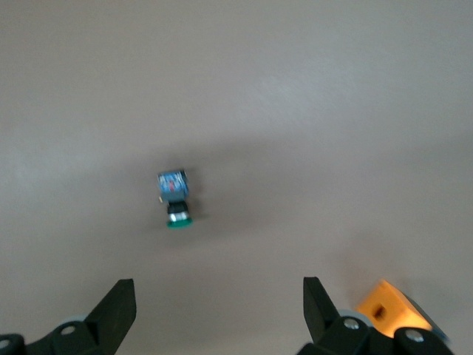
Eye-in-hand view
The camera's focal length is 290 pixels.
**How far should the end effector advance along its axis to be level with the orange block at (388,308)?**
0.197 meters.

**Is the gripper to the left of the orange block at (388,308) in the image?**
Yep.

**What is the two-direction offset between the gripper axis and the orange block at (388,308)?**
0.212 meters to the right, then 0.137 meters down.

